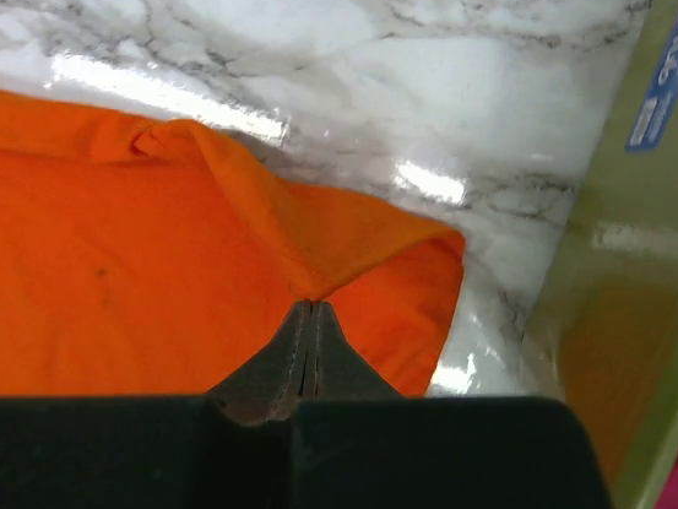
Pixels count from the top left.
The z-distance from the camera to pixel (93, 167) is 0.291 meters.
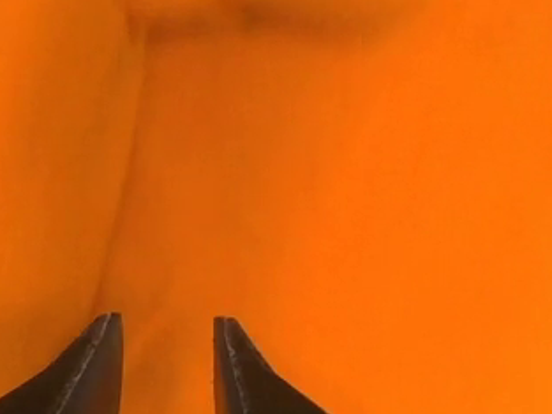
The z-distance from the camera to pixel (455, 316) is 0.214 meters.
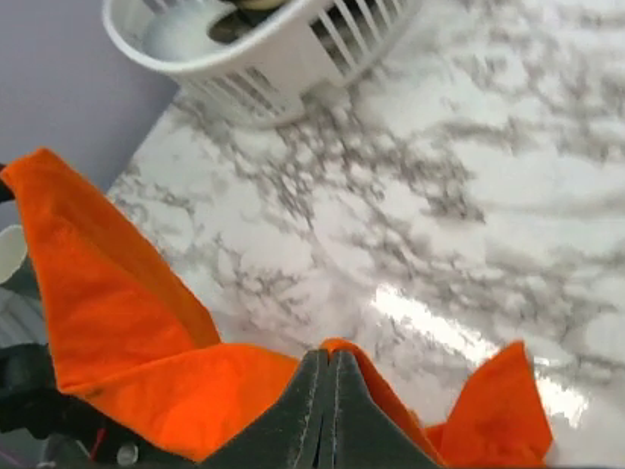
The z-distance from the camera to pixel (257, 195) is 0.762 meters.
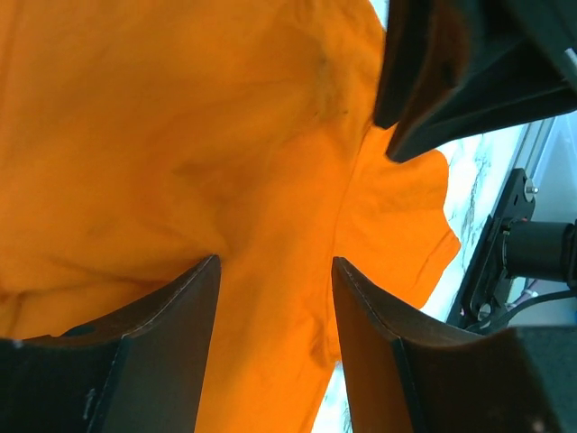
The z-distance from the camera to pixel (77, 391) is 0.054 meters.
